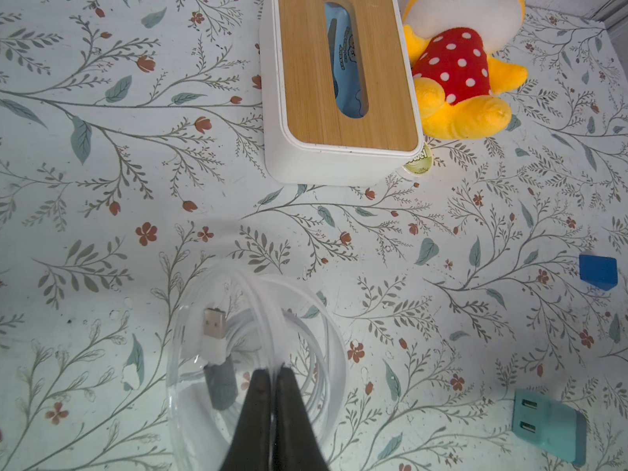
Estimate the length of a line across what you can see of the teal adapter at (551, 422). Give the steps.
Real span ~ 4.1 cm
Edge pixels: (540, 448), (561, 402)
Span in the image = sqrt((561 - 540)**2 + (448 - 402)**2) = 51 px
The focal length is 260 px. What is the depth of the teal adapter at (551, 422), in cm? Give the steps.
Distance from the camera = focal length * real span / span in the image = 260 * 4.1 / 51 = 20.9 cm
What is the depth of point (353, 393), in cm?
21.2
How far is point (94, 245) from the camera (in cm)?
19.6
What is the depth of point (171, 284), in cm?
20.1
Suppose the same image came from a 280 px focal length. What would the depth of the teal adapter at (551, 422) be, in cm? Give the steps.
Distance from the camera = focal length * real span / span in the image = 280 * 4.1 / 51 = 22.5 cm
